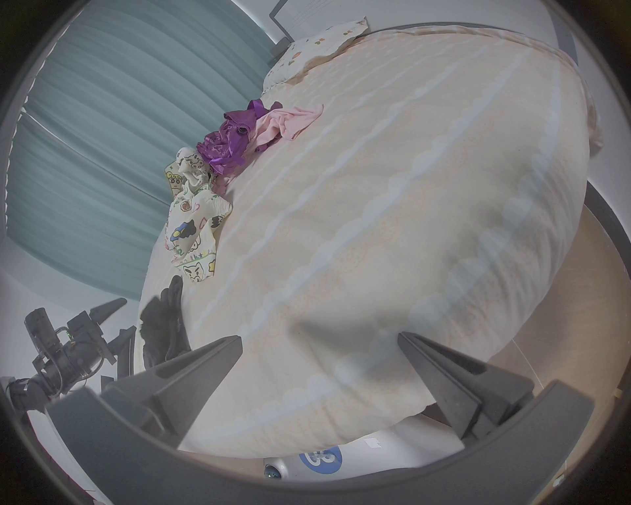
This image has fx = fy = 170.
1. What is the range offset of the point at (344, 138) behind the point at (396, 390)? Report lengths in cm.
10.0
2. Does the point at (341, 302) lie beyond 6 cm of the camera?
Yes
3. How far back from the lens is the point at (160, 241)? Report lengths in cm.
88.6
